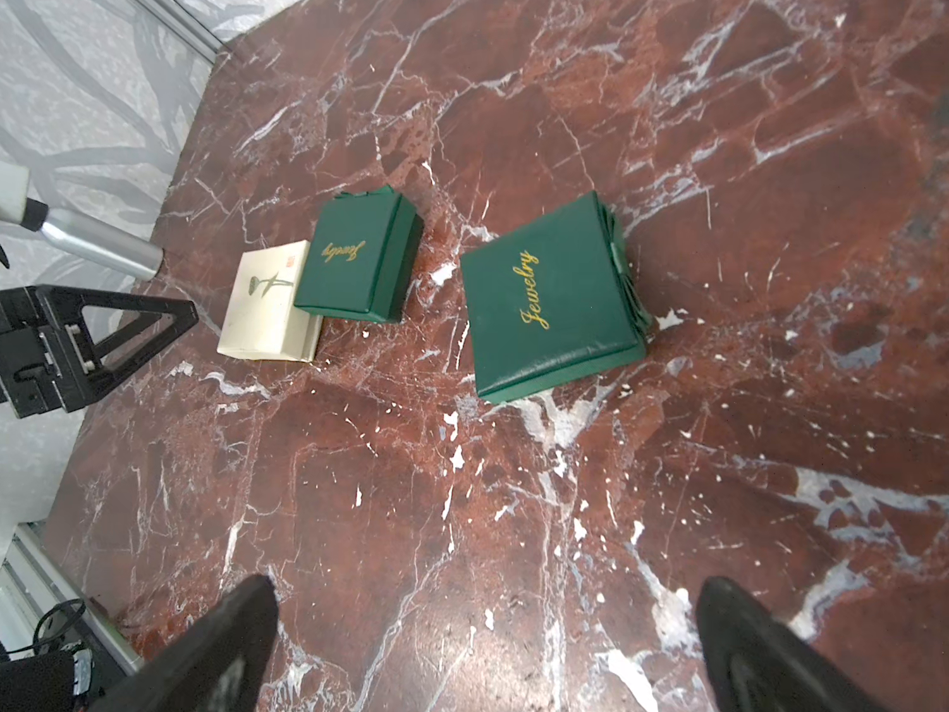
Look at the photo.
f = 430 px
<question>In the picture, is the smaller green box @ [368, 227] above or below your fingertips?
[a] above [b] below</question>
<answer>[a]</answer>
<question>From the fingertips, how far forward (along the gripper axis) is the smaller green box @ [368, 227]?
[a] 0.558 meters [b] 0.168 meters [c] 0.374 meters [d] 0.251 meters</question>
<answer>[d]</answer>
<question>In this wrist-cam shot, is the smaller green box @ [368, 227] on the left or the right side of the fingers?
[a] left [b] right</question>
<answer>[a]</answer>
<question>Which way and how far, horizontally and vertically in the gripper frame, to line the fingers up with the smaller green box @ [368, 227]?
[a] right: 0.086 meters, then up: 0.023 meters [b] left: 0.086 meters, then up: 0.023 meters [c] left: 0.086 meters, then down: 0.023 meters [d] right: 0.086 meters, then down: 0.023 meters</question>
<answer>[b]</answer>
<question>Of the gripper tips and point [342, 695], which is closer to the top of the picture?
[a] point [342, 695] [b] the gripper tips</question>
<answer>[b]</answer>
